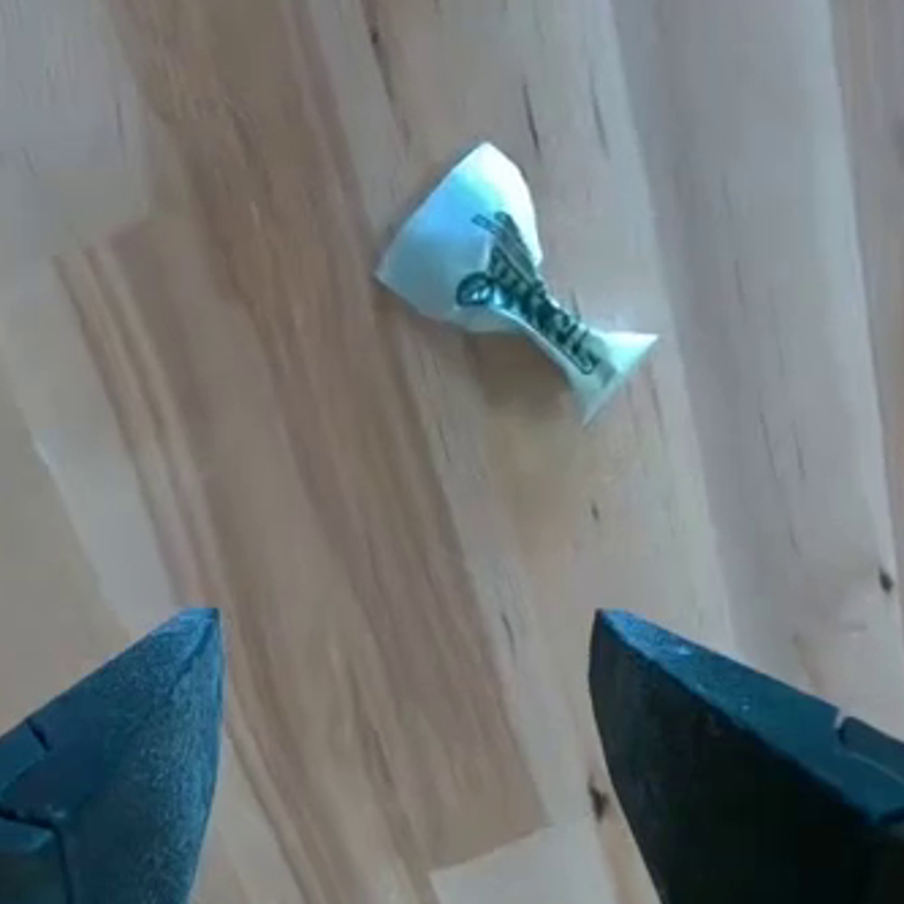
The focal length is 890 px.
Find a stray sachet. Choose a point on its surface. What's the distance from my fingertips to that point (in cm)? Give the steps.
Where the fingertips would meet: pixel (418, 644), depth ≈ 10.9 cm
Stray sachet: pixel (462, 259), depth ≈ 17.2 cm
Ahead = object depth - fingertip depth = 17.2 - 10.9 = 6.3 cm
Right of the fingertips ≈ 1.5 cm
Down from the fingertips ≈ -6.4 cm
Total distance = √(ahead² + right² + down²) = √(6.3² + 1.5² + (-6.4)²) = 9.1 cm
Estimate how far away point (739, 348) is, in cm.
19.5
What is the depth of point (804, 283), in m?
0.193
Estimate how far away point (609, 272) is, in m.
0.186
